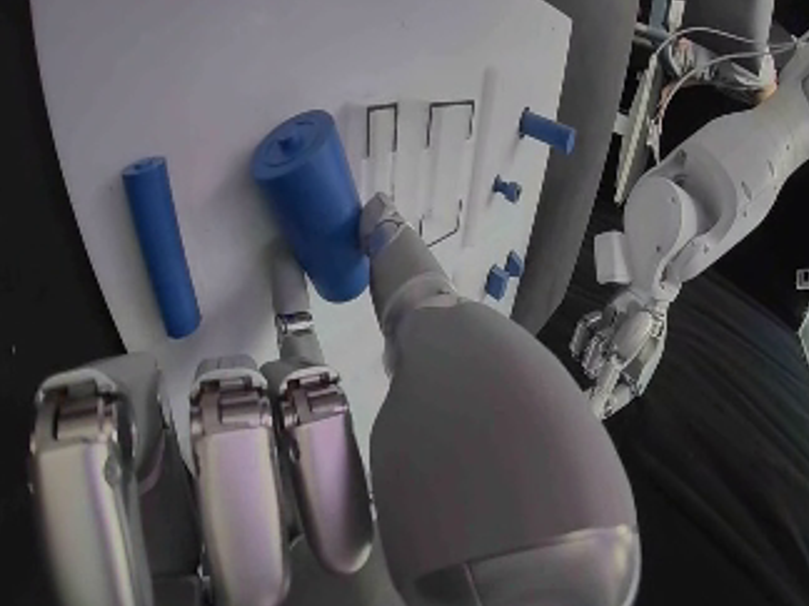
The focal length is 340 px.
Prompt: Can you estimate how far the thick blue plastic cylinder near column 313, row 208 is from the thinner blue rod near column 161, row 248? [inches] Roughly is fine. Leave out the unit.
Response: 2

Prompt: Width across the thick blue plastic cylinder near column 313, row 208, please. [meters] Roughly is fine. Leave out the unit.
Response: 0.03

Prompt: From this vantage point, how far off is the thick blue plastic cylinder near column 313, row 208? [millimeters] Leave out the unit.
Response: 115

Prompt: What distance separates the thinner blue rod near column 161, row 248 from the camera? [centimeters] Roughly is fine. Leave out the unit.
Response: 9

